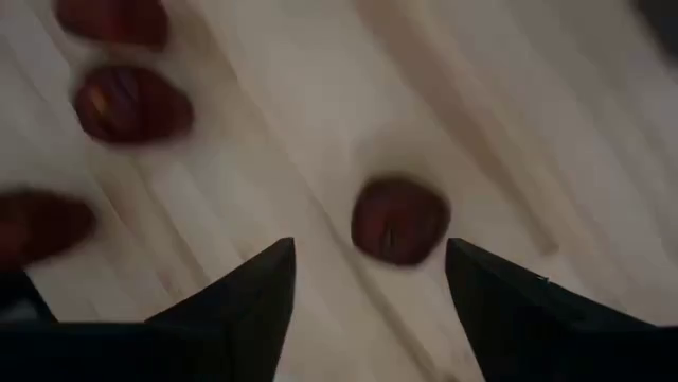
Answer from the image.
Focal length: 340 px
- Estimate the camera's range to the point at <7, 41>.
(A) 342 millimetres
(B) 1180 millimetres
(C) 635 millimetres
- (A) 342 millimetres
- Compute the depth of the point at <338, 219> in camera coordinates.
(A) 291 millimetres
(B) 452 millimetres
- (A) 291 millimetres
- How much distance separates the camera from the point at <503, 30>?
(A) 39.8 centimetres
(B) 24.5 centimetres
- (B) 24.5 centimetres
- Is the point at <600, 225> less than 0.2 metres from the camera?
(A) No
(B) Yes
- (A) No
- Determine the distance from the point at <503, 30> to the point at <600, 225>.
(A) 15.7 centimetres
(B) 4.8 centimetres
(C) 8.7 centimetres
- (A) 15.7 centimetres
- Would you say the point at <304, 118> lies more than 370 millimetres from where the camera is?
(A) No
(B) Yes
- (A) No
